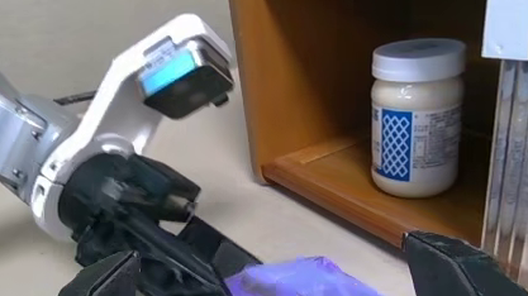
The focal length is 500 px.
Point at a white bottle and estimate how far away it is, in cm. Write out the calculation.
Pixel: (415, 92)
Edges: (373, 116), (460, 119)
Size in pixels = √((460 − 373)² + (119 − 116)²) = 87 px
Physical size ≈ 4.7 cm
Depth = focal length × physical size / size in pixels = 500 × 4.7 / 87 = 27.0 cm
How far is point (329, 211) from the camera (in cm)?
34.9
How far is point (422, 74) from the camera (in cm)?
26.6
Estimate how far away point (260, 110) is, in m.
0.361
